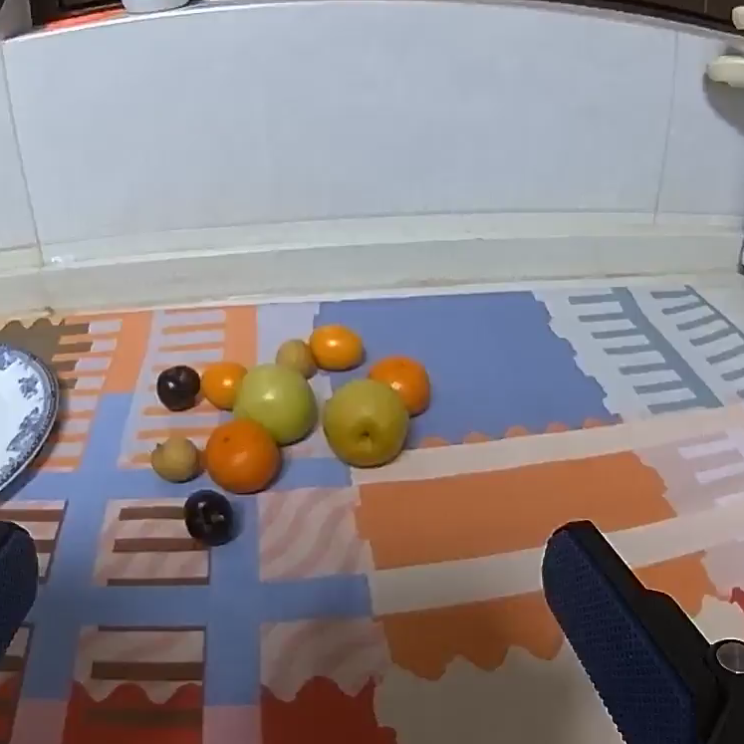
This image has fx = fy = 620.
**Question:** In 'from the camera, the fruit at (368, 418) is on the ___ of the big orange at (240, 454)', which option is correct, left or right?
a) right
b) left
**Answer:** a

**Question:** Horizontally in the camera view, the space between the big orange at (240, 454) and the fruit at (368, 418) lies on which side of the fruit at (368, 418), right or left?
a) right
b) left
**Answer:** b

